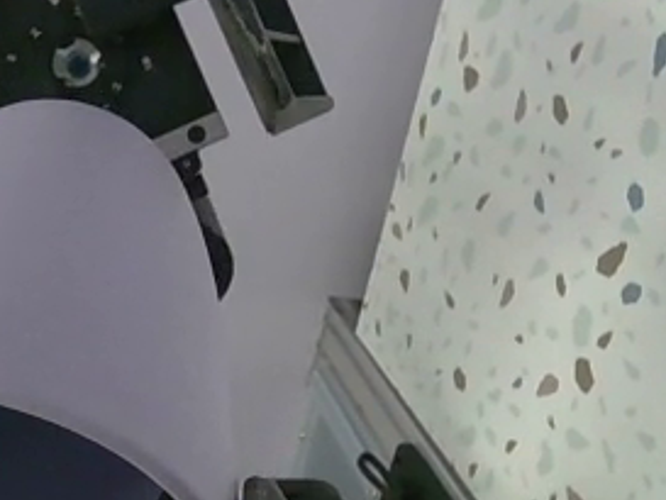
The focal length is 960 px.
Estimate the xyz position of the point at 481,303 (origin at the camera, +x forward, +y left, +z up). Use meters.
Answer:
(0.667, -0.100, -0.038)

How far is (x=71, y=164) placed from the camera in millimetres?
159

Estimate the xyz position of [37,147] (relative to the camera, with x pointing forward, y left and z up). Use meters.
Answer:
(0.161, 0.050, 0.017)

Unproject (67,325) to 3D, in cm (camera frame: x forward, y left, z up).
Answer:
(11.6, 3.3, -0.9)

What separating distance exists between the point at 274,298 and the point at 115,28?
0.575 m

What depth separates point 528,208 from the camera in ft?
2.051

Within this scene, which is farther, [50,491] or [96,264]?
[50,491]

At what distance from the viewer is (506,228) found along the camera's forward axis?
647 millimetres

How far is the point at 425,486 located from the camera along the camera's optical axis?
0.692 m

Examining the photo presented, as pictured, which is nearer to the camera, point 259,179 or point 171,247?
point 171,247

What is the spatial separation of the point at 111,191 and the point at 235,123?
0.638 m

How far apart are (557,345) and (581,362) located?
0.080ft

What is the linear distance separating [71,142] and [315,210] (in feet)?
2.226

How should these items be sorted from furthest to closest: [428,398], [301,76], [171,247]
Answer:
1. [428,398]
2. [301,76]
3. [171,247]

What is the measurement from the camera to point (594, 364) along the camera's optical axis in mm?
554

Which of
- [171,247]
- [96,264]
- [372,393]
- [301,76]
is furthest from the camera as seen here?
[372,393]

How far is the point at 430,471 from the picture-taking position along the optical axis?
68.9 cm

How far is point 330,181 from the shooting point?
0.838m

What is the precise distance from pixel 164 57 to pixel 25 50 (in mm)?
46

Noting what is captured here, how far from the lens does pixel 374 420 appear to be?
79.1 cm

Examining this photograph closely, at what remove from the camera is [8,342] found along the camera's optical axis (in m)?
0.108

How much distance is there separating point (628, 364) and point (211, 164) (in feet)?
1.296

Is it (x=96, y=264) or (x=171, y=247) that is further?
(x=171, y=247)
